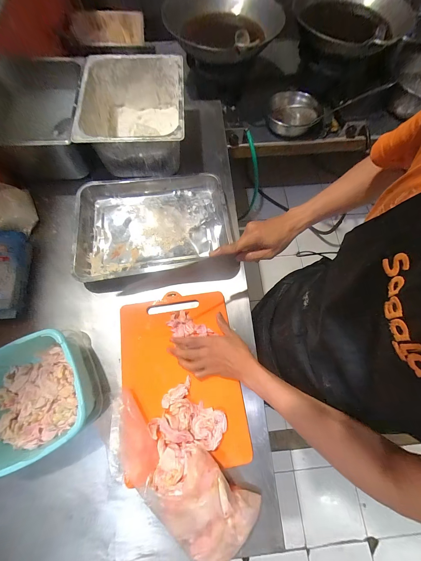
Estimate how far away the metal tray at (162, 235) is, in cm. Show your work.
Edges: (74, 233), (229, 222)
True size ≈ 40.9 cm
Size in the image = √((229 − 74)² + (233 − 222)²) = 155 px
Focal length ≈ 220 px
Distance from the camera = focal length × true size / size in the image = 220 × 40.9 / 155 = 58.1 cm
